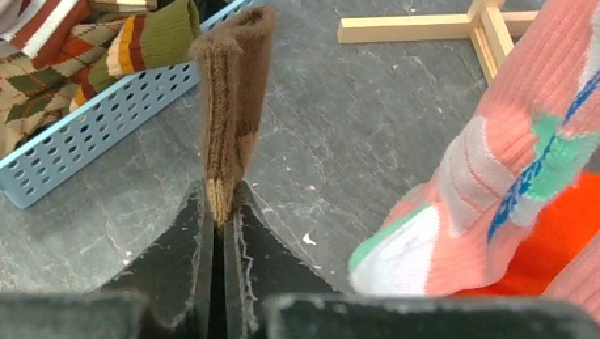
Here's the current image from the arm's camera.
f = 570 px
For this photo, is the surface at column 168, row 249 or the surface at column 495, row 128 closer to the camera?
the surface at column 168, row 249
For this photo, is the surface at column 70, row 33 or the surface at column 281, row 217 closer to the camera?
the surface at column 70, row 33
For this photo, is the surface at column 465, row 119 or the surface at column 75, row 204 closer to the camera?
the surface at column 75, row 204
